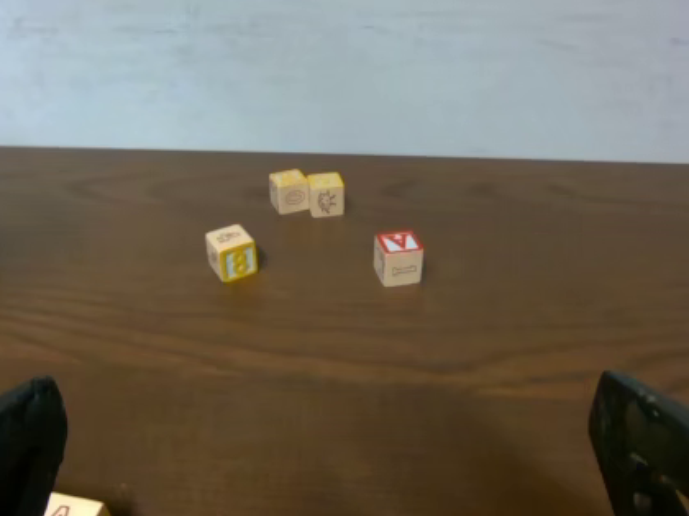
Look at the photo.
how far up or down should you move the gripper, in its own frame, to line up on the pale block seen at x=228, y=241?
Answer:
Down 105 mm.
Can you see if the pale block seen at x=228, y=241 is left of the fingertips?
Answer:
Yes.
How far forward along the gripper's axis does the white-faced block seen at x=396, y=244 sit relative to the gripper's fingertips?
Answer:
274 mm.
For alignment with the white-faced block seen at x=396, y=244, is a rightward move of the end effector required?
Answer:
Yes.
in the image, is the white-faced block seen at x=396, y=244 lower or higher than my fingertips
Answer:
Higher.
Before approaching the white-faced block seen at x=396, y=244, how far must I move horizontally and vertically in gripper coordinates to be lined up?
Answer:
Right 55 mm, then down 102 mm.
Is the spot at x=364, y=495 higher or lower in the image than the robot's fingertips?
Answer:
Lower.
